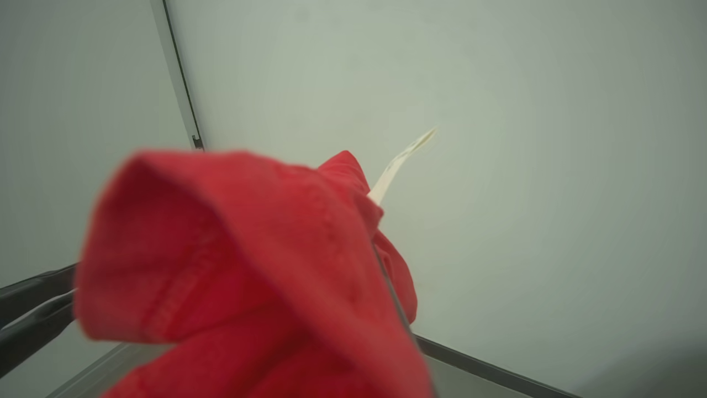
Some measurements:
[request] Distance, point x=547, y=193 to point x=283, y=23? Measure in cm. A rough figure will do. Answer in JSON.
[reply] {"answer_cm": 53}
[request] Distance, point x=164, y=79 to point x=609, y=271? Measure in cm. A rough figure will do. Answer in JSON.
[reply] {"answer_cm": 98}
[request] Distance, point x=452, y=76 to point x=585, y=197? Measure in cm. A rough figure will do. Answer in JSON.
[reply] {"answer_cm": 25}
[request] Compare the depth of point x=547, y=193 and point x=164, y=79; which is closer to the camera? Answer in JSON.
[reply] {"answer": "point x=547, y=193"}
